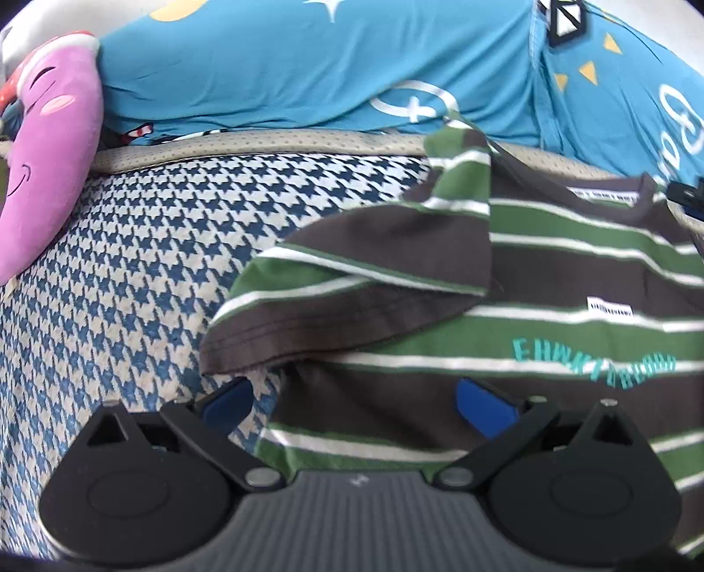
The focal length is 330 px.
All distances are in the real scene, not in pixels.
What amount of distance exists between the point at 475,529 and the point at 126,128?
1.588 ft

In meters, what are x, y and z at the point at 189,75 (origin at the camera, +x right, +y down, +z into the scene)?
(-0.181, -0.243, 0.252)

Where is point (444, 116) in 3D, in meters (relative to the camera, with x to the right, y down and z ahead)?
(0.075, -0.165, 0.249)

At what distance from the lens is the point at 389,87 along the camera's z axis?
239mm

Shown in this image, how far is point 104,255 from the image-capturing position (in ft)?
0.72

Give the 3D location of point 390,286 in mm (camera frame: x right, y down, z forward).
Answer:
(17, -9, 175)

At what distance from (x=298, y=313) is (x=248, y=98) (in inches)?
9.85

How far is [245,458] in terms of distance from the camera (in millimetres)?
67

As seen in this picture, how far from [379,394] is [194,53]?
1.196 ft

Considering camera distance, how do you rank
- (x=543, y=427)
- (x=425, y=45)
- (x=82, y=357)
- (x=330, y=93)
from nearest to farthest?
(x=543, y=427)
(x=82, y=357)
(x=425, y=45)
(x=330, y=93)

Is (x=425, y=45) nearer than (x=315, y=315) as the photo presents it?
No

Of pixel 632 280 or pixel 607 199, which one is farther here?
pixel 607 199

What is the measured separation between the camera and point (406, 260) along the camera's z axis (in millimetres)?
155

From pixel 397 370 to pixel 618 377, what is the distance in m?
0.14

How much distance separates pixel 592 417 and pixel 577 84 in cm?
28.4

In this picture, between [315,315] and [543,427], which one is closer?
[543,427]

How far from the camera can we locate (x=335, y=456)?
5.09 inches

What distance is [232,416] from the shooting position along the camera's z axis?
11.3cm

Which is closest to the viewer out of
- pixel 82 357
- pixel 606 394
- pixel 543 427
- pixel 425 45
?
pixel 543 427

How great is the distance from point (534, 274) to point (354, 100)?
0.21 meters

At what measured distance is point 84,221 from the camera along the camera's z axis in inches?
9.52

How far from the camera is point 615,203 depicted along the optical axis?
0.699 feet

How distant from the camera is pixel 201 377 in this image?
0.547ft
